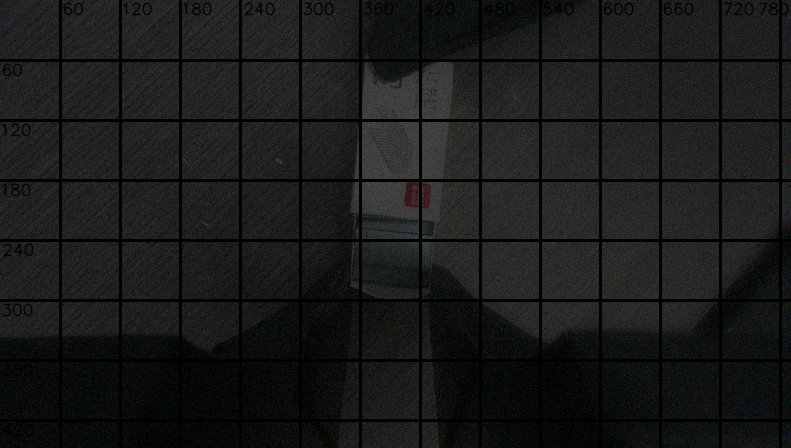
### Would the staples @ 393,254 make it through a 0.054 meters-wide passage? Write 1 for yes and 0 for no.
1

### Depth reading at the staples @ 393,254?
About 0.136 meters.

